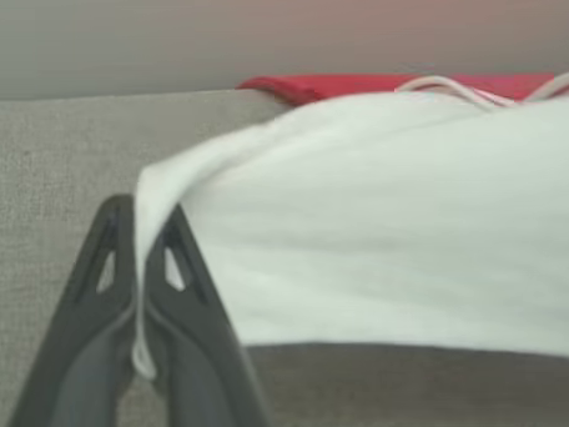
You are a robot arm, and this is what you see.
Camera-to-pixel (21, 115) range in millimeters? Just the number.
259
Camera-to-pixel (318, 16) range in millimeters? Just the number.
520
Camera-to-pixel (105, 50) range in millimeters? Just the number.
496
